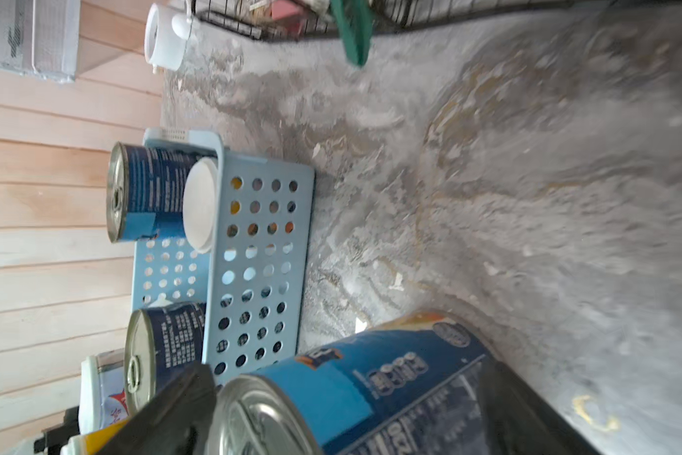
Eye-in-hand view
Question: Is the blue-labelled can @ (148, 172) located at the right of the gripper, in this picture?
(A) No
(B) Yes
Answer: A

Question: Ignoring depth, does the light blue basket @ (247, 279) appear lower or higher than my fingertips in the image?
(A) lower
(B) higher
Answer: B

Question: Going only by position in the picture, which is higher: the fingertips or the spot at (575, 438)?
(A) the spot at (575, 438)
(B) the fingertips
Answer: B

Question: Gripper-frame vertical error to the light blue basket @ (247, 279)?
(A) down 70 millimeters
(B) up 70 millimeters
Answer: A

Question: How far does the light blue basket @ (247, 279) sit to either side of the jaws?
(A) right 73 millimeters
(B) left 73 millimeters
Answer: B

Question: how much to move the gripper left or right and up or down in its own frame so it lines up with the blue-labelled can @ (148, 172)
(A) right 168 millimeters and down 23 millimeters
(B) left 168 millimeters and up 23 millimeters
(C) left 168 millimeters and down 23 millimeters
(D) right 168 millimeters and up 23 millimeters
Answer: C

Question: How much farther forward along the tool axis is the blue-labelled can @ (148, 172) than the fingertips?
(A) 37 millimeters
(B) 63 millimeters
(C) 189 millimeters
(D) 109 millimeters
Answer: C

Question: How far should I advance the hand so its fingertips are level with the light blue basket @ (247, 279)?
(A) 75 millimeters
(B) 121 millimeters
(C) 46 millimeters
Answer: B

